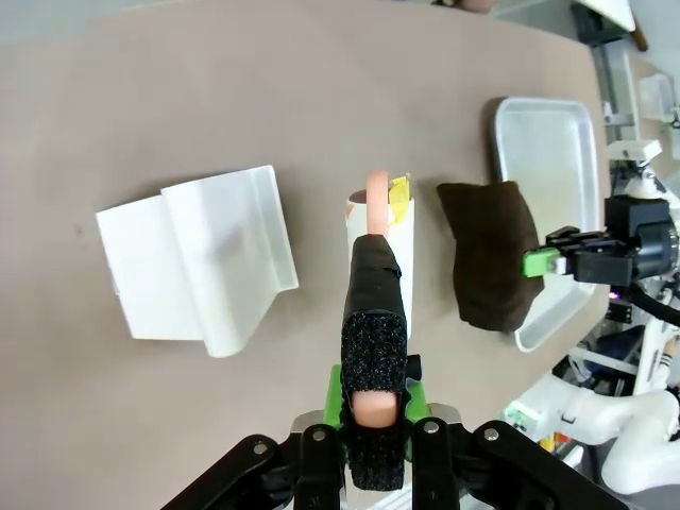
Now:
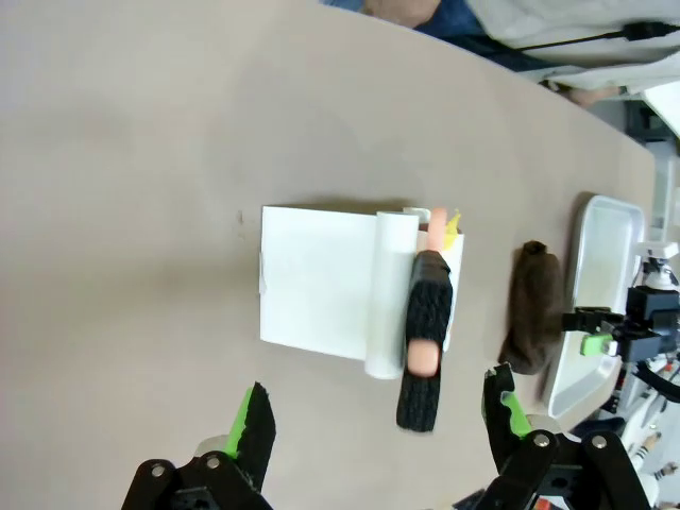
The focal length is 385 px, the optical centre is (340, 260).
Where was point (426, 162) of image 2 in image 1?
[260, 117]
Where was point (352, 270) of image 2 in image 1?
[167, 252]
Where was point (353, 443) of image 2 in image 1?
[276, 421]
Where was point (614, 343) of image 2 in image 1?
[563, 260]
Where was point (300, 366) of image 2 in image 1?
[183, 355]
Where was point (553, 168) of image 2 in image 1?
[441, 81]
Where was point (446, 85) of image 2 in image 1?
[267, 32]
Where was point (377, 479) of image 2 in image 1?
hidden
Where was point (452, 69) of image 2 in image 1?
[270, 14]
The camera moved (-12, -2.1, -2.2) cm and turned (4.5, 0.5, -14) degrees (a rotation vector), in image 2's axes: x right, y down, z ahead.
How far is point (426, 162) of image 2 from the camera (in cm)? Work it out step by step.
In image 1: (260, 117)
Lens distortion: too large to triangulate
Depth: about 33.6 cm
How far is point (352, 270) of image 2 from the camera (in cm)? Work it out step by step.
In image 1: (167, 252)
Lens distortion: too large to triangulate
Depth: about 25.5 cm
